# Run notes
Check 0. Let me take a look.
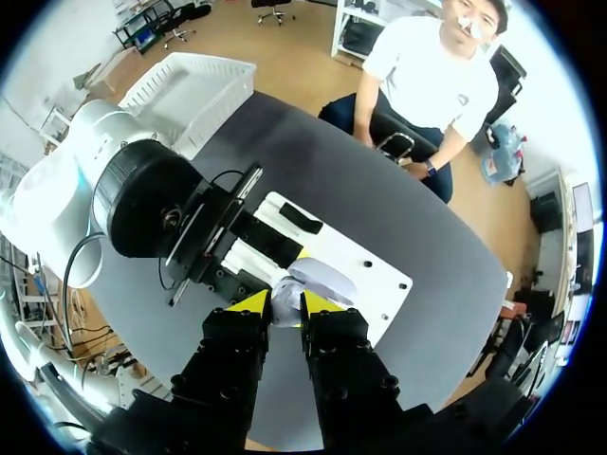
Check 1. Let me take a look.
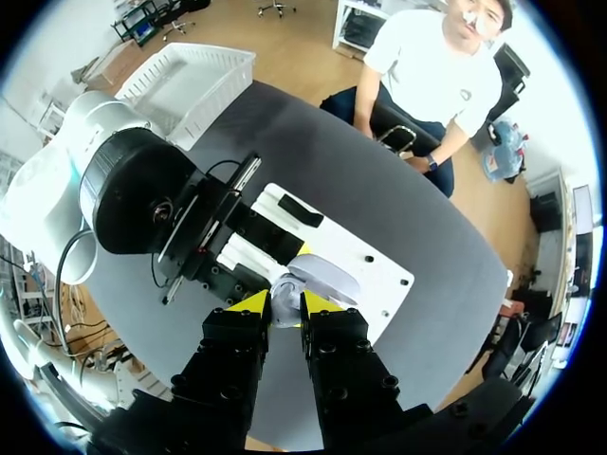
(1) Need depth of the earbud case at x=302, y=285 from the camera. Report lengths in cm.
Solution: 11.1
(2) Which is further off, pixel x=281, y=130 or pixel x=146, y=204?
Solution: pixel x=281, y=130
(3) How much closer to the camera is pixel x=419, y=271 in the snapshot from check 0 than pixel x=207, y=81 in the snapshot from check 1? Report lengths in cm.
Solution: 6.3
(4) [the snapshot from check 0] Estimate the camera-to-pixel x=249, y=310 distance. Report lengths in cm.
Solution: 8.6
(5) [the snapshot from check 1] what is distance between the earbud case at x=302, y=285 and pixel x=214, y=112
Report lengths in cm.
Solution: 36.8
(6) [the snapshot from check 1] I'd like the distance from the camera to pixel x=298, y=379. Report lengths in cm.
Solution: 27.1
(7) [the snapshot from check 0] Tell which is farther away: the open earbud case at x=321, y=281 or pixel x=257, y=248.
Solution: pixel x=257, y=248
